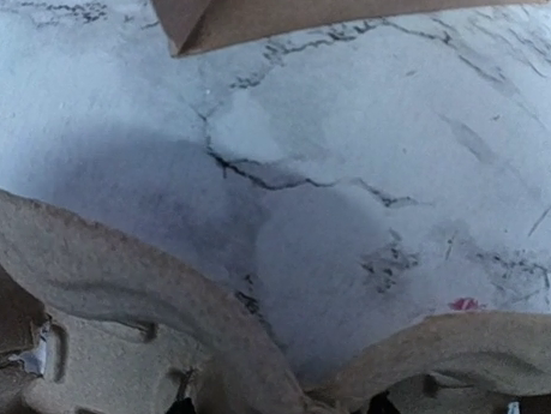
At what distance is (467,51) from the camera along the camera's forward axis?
105 millimetres

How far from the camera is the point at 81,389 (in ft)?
0.347

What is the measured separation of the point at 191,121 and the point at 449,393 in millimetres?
100

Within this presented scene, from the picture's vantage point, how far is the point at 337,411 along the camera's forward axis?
2.78 inches

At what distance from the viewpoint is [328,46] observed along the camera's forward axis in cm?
10.4

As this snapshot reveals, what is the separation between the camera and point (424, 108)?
105 millimetres

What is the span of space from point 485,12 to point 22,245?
13.2 centimetres

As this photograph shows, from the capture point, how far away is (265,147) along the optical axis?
105 mm

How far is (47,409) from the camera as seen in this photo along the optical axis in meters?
0.104

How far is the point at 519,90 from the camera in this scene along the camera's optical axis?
0.345 ft

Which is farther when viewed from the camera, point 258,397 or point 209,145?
point 209,145

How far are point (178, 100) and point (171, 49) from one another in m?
0.014

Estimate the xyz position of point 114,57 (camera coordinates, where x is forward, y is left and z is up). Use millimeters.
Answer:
(104, 44, 41)

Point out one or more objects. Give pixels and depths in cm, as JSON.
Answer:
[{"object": "brown pulp cup carrier", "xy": [58, 274], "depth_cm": 6.3}]

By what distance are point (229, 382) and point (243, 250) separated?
41 millimetres

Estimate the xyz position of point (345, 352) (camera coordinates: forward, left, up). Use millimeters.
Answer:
(108, -19, -40)

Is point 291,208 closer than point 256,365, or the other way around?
point 256,365
